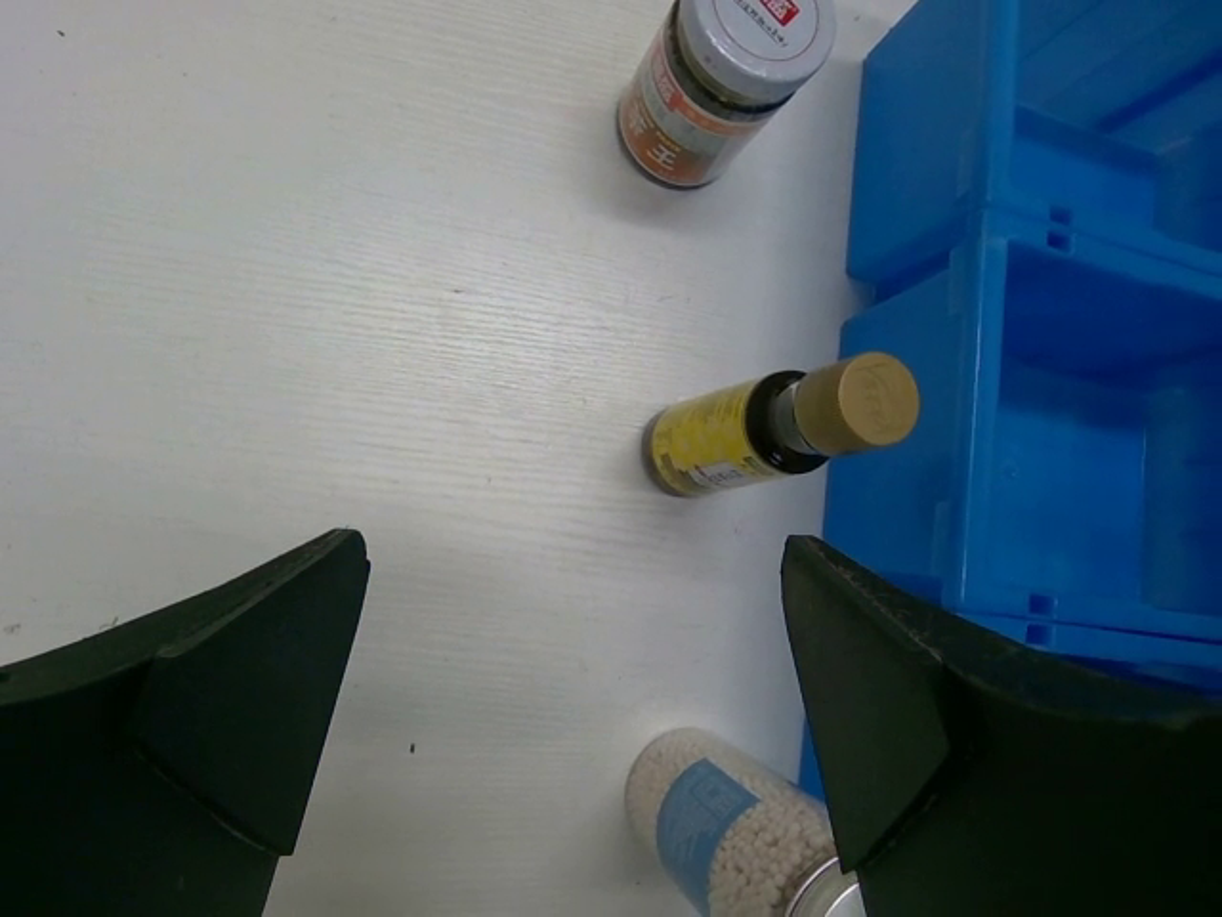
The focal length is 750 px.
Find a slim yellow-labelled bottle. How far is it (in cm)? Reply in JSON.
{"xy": [778, 425], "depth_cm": 24.5}
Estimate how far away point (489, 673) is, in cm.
32.7
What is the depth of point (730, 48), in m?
0.277
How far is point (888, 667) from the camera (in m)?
0.094
